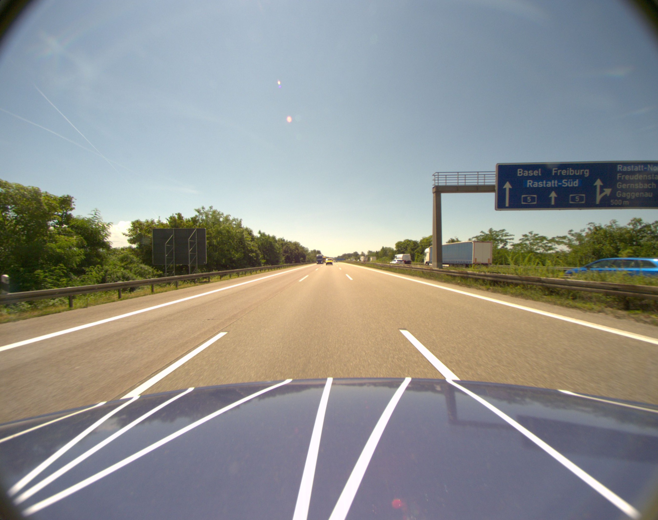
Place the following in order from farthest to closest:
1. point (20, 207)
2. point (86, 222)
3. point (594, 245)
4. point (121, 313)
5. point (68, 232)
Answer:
point (594, 245) → point (86, 222) → point (68, 232) → point (20, 207) → point (121, 313)

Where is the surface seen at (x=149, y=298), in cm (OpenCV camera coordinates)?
(-879, 173, 1124)

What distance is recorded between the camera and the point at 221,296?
429 inches

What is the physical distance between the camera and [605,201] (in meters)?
17.1

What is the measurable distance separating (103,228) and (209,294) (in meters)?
9.89

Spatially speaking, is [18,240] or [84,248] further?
[84,248]

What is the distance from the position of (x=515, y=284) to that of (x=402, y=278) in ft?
27.8

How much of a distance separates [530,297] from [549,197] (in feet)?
48.1

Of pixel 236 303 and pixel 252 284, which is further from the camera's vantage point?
pixel 252 284

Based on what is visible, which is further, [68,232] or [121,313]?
[68,232]

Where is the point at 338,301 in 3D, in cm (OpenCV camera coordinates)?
(33, 151, 900)

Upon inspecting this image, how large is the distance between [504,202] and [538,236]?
25.1m

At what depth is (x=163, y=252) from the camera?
63.3 feet

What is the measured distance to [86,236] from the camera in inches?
579

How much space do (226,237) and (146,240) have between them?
10.8 metres

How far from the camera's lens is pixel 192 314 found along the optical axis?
7427 mm

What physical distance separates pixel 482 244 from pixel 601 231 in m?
11.0

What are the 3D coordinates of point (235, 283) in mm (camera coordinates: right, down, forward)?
(-7102, 1574, 17324)

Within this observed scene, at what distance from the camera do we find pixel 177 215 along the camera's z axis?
2575 cm

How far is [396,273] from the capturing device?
22898 mm

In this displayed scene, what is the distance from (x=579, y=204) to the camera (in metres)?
17.2

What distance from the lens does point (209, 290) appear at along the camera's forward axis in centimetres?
1381

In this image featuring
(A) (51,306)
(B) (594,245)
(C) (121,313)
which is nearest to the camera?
(C) (121,313)
